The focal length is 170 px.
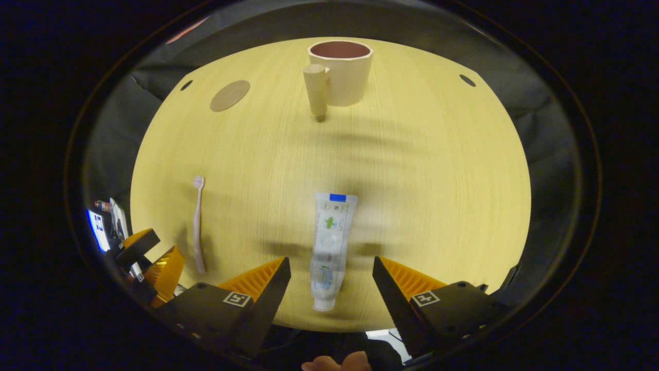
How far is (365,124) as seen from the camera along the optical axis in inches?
8.50

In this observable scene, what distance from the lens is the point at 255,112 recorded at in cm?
22.8

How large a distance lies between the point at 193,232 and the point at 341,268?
0.766 ft

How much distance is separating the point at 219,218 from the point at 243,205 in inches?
1.97

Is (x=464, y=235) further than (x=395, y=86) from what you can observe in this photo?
No

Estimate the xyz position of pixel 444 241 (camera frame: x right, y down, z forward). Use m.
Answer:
(0.157, 0.081, 0.180)

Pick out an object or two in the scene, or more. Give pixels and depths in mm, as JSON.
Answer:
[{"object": "desktop", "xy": [437, 180], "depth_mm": 196}, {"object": "toothpaste", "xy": [328, 247], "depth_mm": 175}]

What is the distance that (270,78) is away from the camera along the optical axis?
24.7 cm

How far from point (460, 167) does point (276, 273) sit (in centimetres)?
28.4

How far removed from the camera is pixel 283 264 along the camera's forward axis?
134mm

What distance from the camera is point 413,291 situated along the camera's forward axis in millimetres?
78

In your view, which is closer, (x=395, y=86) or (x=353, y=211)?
(x=353, y=211)

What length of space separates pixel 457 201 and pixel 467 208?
0.086 ft

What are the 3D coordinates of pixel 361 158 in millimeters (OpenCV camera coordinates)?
(39, -44, 206)

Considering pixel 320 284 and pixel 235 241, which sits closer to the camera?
pixel 320 284

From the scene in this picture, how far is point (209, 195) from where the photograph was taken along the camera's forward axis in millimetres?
203

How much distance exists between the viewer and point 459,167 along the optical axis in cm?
19.9

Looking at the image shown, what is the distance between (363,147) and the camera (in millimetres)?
209
